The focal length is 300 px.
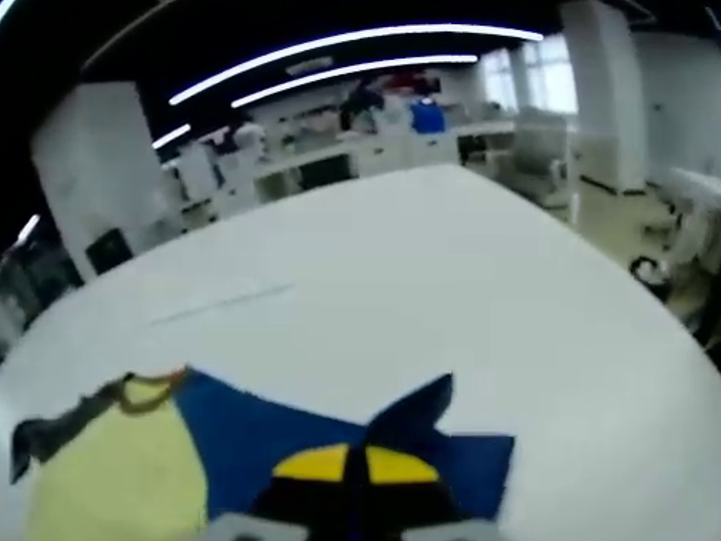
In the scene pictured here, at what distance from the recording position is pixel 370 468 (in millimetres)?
86

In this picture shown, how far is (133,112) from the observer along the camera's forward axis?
2.307 meters

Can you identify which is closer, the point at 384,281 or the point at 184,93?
the point at 384,281

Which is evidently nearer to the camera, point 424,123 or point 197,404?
point 197,404

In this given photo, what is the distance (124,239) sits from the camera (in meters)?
2.155

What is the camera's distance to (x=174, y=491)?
0.155 meters

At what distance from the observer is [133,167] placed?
91.61 inches

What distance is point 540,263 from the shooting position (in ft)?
1.085

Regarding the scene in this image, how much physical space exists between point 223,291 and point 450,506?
1.575 ft

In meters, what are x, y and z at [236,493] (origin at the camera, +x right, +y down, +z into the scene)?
(-0.088, 0.155, 0.156)

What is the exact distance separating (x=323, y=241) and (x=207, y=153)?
2188 millimetres

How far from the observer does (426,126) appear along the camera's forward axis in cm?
221.4

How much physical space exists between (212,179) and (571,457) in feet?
8.615

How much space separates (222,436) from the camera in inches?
8.17

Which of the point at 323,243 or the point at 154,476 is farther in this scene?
the point at 323,243

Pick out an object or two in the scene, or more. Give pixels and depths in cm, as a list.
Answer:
- blue cloth (309, 431): 20.2 cm

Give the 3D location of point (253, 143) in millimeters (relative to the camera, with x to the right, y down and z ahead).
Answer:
(-1569, -1962, 4055)

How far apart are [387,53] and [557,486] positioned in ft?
22.556
